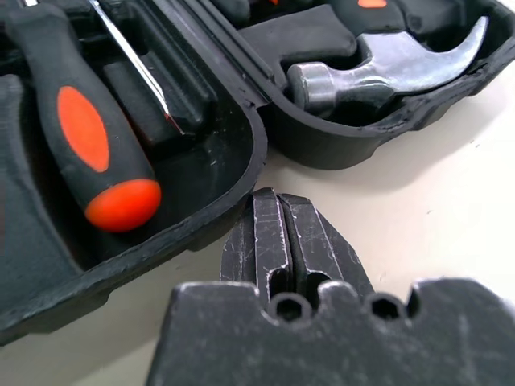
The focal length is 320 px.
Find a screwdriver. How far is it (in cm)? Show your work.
Position in the image: (97, 152)
Edge pixels: (44, 132), (113, 97)
Size in the image = sqrt((113 - 44)^2 + (132 - 97)^2) = 77 px
True size: about 2.4 cm
Depth = focal length * true size / size in the image = 320 * 2.4 / 77 = 10.0 cm
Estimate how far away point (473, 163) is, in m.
0.139
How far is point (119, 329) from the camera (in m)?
0.094
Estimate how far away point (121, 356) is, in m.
0.091
